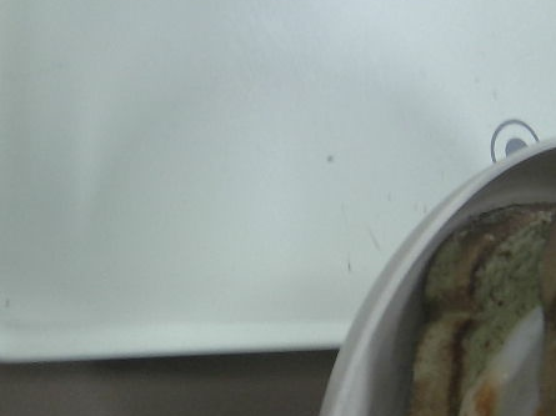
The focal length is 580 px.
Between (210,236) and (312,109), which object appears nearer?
(210,236)

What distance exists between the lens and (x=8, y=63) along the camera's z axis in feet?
0.708

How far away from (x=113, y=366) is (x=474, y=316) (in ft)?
0.425

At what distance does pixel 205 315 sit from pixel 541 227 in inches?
5.01

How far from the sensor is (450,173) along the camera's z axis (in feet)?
0.928

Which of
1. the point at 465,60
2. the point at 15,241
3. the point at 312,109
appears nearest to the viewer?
the point at 15,241

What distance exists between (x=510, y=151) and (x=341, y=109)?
99mm

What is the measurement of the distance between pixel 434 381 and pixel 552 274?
4.7 centimetres

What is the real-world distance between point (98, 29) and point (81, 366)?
130mm

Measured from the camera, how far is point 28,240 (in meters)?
0.209

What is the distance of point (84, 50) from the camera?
0.742 ft

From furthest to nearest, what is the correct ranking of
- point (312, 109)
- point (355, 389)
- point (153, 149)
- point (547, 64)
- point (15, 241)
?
point (547, 64), point (312, 109), point (153, 149), point (15, 241), point (355, 389)

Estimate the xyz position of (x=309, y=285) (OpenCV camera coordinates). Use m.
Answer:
(0.013, 0.033, 0.247)

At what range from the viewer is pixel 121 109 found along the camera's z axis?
0.747 ft

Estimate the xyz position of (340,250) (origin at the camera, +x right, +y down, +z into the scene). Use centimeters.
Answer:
(2.7, 1.9, 25.4)

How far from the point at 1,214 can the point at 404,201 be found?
0.556ft

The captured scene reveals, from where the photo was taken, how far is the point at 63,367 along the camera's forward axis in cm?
20.8

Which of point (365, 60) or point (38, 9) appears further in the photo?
point (365, 60)

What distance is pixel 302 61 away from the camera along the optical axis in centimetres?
26.0

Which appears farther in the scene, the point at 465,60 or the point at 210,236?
the point at 465,60

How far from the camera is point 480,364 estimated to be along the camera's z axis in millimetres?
160

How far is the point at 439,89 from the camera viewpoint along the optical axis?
28.8cm

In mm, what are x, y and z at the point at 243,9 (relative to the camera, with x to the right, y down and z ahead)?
(-15, -87, 253)
